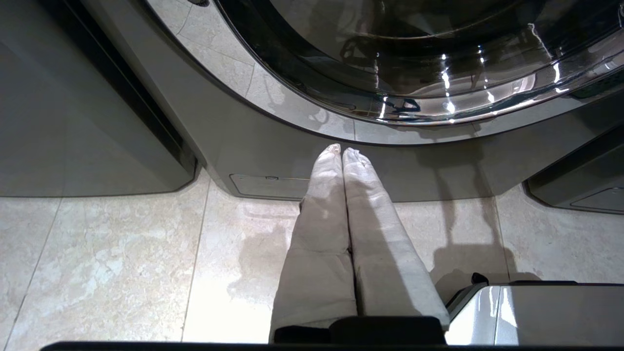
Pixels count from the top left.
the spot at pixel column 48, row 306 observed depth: 65.0 cm
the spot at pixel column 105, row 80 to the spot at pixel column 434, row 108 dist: 41.5 cm
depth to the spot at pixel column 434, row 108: 38.2 cm
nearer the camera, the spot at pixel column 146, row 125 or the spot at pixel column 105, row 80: The spot at pixel column 105, row 80
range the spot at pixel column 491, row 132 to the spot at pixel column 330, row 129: 20.0 cm
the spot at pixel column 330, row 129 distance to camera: 40.5 cm
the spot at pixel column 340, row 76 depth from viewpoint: 35.5 cm
